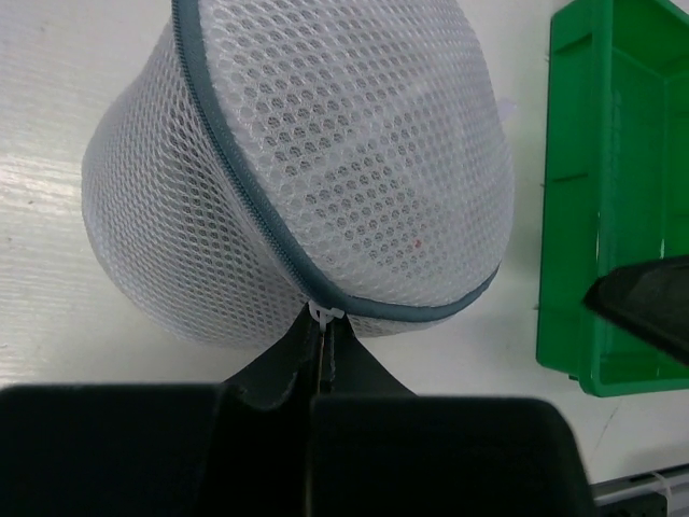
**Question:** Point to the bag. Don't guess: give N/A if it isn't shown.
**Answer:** (x=323, y=140)

